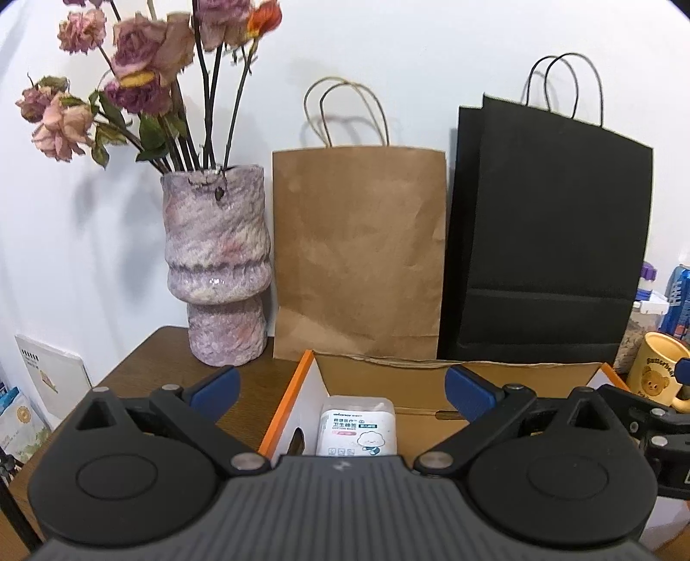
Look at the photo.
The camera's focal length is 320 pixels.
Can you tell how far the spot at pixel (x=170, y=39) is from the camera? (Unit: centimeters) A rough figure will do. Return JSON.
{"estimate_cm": 18}
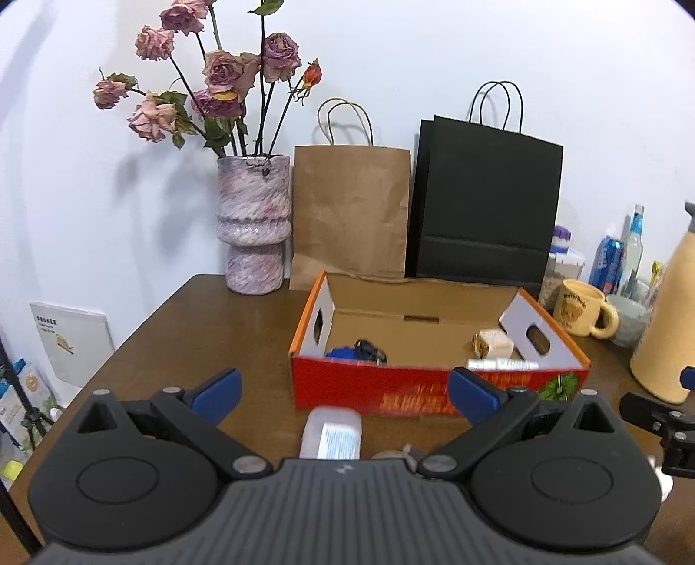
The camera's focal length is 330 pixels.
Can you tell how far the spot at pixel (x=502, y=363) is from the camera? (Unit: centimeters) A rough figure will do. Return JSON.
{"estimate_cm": 35}
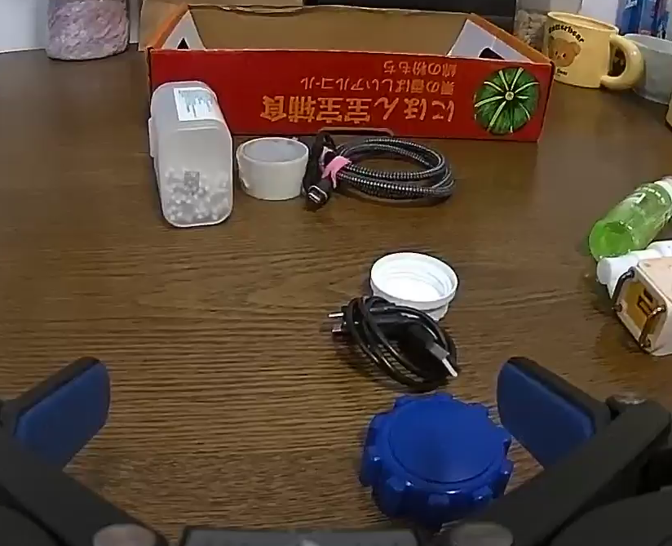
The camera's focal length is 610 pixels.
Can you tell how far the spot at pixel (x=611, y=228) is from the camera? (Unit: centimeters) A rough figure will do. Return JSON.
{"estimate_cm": 32}
